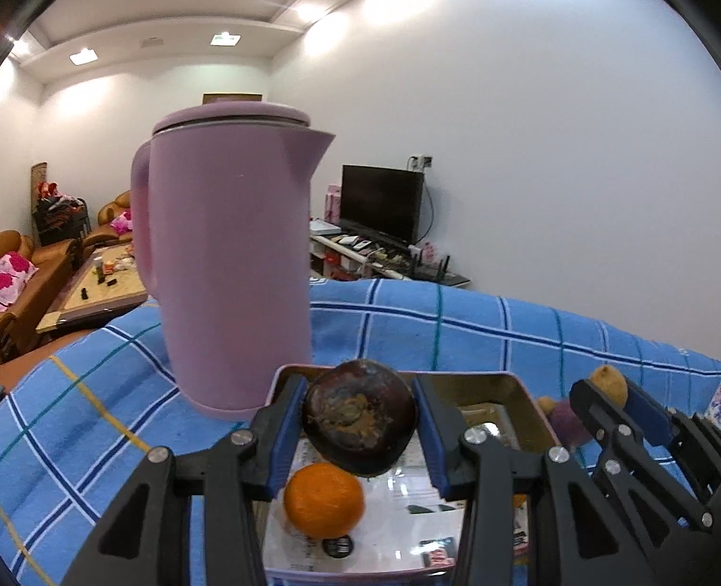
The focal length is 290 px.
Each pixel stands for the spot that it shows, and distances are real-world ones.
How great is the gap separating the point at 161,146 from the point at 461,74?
1.836 metres

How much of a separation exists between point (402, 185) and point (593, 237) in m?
1.138

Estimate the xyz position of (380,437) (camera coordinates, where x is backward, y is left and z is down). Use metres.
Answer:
(-0.092, -0.007, 0.050)

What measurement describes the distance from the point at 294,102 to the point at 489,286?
3018mm

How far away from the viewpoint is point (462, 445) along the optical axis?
7.1 centimetres

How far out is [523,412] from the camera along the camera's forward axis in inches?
7.90

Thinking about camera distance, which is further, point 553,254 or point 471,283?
point 471,283

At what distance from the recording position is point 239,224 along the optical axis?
16.0 cm

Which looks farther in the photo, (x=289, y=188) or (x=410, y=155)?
(x=410, y=155)

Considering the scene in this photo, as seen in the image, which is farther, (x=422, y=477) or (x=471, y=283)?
(x=471, y=283)

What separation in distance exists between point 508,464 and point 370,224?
1995mm

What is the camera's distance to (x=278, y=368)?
0.705 ft

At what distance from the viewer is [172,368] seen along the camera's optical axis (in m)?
0.206

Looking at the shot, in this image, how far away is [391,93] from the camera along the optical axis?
1.755 meters

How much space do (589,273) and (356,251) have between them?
134.5cm

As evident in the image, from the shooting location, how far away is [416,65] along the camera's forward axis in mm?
1518

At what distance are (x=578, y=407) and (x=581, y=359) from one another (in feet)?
0.745

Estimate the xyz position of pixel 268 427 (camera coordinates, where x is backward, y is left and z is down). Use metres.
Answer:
(-0.082, 0.029, 0.042)

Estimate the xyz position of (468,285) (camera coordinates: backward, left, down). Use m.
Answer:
(-1.597, -0.625, -0.047)

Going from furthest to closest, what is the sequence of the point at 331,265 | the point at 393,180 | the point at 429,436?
the point at 331,265 → the point at 393,180 → the point at 429,436

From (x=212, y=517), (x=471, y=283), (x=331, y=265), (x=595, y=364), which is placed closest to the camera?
(x=212, y=517)

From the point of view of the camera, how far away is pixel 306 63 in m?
2.541

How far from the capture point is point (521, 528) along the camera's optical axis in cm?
12.6
